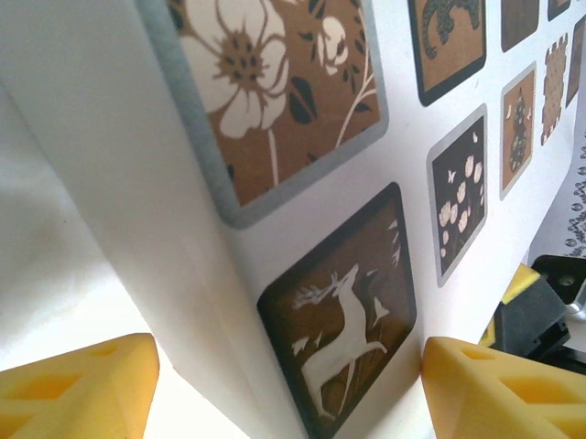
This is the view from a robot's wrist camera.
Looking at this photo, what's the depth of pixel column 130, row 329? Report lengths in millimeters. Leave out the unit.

124

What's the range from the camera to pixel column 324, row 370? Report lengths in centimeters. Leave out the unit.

6.4

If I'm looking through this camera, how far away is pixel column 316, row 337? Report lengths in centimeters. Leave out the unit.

6.1

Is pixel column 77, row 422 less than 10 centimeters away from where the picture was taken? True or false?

true

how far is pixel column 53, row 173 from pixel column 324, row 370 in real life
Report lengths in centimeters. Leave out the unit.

9.2

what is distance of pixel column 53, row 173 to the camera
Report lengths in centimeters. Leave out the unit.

10.2

